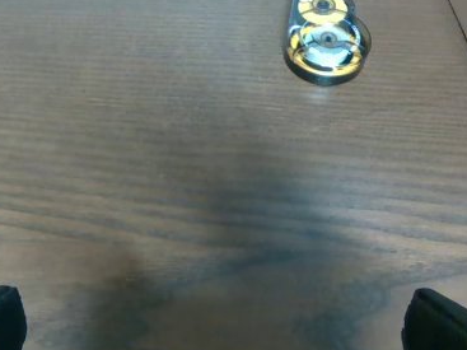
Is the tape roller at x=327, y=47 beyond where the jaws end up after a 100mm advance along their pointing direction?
yep

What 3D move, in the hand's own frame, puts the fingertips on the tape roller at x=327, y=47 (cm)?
6.4cm to the right, then 2.9cm up, then 16.1cm forward

